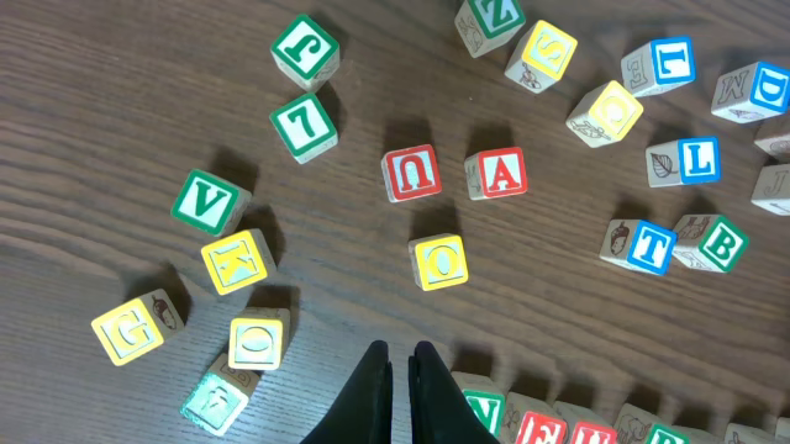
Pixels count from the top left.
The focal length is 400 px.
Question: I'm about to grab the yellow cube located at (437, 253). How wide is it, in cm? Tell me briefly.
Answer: The yellow cube located at (437, 253) measures 3.3 cm across.

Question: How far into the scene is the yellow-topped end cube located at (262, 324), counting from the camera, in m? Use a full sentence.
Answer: The yellow-topped end cube located at (262, 324) sits 0.234 m from the camera.

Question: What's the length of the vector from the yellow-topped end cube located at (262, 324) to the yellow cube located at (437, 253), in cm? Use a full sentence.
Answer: The Euclidean distance from the yellow-topped end cube located at (262, 324) to the yellow cube located at (437, 253) measures 11.2 cm.

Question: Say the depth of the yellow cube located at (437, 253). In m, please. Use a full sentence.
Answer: In camera coordinates, the yellow cube located at (437, 253) has a depth of 0.246 m.

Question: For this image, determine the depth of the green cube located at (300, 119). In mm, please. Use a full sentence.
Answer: The green cube located at (300, 119) is at a depth of 236 mm.

